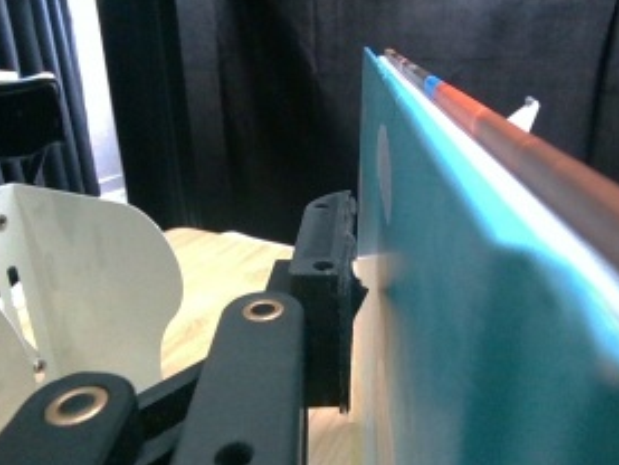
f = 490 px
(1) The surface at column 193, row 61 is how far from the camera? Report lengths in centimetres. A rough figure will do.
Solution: Depth: 151 centimetres.
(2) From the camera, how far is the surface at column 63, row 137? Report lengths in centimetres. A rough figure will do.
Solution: 115 centimetres, roughly.
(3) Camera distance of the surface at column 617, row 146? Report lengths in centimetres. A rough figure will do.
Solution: Roughly 101 centimetres.
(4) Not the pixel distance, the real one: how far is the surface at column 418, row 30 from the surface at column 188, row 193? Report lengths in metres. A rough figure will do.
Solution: About 0.86 metres.
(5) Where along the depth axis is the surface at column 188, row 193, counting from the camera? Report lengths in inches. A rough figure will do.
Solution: Approximately 62 inches.
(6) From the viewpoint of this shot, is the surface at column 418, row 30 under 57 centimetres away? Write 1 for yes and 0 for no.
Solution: 0
